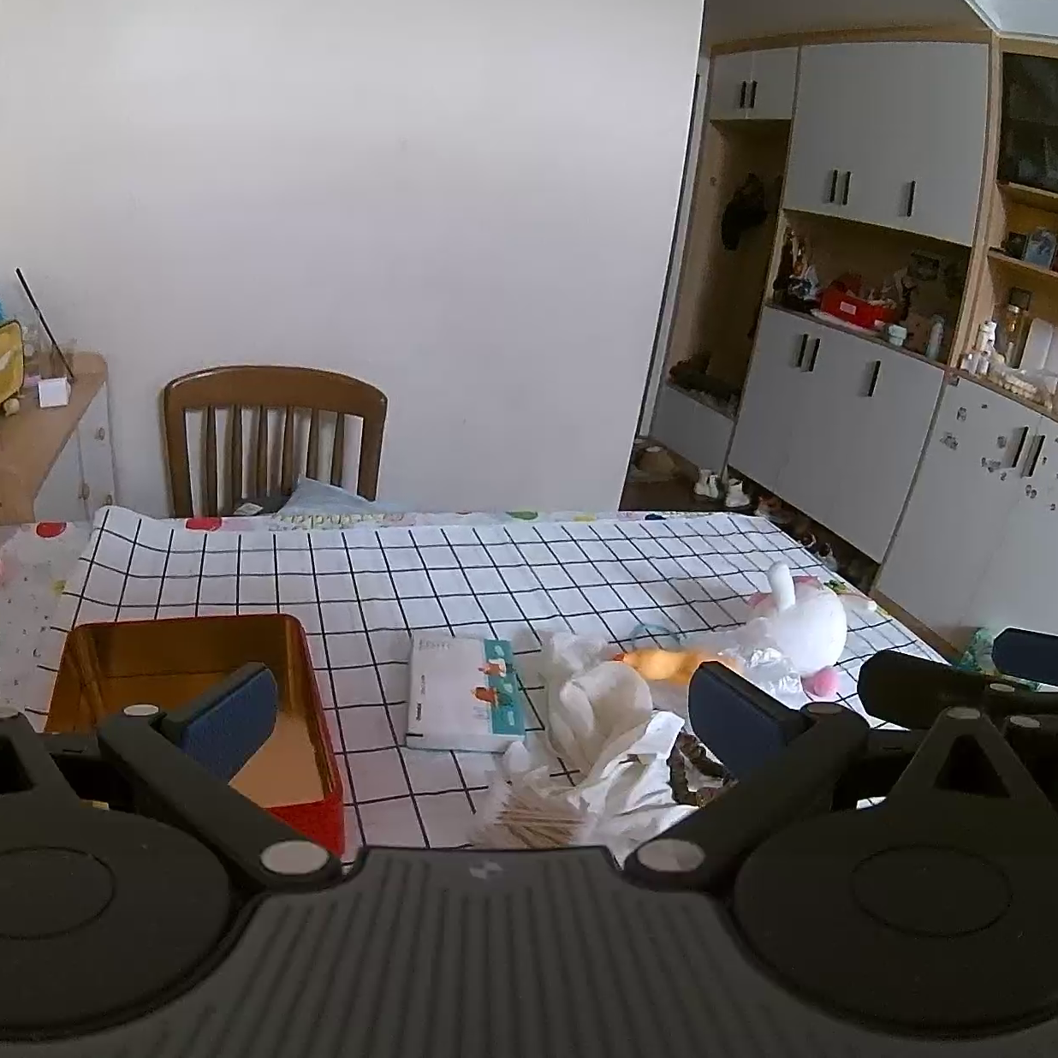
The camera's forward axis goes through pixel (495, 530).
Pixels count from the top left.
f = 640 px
> Hey, could you tell me where the tissue pack sits relative to the gripper camera? Give me x, y, z in mm, with the axes defined as x forward, y right, z down.
481, -15, 127
